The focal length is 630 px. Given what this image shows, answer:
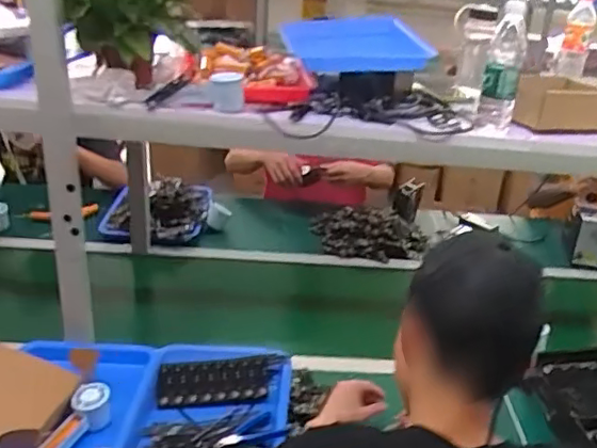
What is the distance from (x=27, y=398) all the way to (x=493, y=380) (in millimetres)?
874

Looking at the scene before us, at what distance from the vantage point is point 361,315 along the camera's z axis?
1516 mm

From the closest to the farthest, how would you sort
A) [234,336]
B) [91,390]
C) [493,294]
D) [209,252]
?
[493,294] → [91,390] → [234,336] → [209,252]

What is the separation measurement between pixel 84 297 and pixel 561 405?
3.124 ft

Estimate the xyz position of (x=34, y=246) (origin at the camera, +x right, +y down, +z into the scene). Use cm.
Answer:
(-70.7, 6.1, 176.7)

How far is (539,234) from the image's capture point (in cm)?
190.5

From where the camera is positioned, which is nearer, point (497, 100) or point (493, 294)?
point (493, 294)

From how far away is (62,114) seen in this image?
1179 mm

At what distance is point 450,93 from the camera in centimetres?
133.5

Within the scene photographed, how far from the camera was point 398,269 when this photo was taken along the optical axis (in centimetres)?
171.0

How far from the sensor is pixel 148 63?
44.11 inches

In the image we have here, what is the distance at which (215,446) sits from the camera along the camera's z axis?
1.07 meters

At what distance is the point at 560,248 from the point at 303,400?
975mm

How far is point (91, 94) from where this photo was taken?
117.6cm

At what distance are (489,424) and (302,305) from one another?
2.842 feet

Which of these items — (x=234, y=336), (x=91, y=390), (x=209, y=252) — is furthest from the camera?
(x=209, y=252)

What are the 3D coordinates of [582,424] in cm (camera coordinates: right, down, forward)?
(50.4, 35.5, 107.8)

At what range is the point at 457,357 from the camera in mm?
723

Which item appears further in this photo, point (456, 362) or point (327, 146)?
point (327, 146)

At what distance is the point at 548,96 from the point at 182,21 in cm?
70.3

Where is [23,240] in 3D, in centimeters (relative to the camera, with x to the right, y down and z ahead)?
(-74.3, 4.5, 178.8)

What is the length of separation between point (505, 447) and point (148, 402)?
2.340 ft
